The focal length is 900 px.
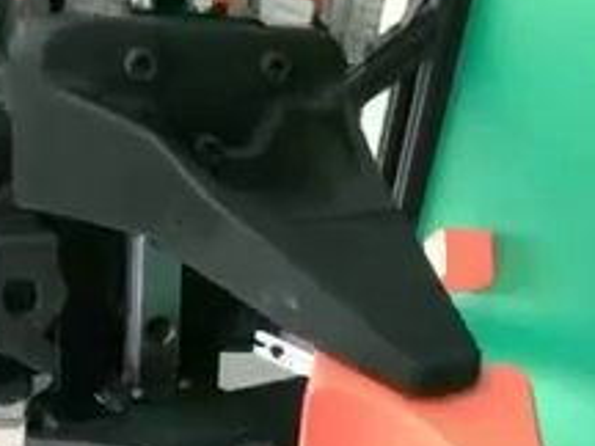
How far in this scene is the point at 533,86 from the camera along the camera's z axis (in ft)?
1.570

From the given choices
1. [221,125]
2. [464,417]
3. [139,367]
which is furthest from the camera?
[139,367]

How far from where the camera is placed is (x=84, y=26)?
0.465 feet

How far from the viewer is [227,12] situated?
16.8 cm

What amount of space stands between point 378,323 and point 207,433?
2.45 inches

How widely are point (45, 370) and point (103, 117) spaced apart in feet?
0.190

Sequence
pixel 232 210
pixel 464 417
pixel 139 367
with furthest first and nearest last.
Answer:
pixel 139 367 → pixel 232 210 → pixel 464 417

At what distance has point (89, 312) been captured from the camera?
17.3 cm

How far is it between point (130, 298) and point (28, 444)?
0.107 ft

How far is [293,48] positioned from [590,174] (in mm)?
295

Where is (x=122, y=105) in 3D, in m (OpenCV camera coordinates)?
(-0.026, -0.017, 0.141)

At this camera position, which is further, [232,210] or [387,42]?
[387,42]

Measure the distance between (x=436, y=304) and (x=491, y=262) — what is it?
1.296 feet

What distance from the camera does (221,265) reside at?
0.130 m

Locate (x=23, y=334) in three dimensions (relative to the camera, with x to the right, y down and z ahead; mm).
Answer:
(-50, 21, 166)

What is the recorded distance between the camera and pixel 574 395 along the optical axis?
0.408m

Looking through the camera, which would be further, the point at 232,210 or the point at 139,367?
the point at 139,367

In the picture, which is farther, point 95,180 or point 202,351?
point 202,351

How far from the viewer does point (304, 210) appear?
133 millimetres

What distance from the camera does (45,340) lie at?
0.552 ft

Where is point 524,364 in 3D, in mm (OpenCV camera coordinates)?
(120, 75, 457)

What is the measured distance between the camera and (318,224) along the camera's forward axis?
130 millimetres
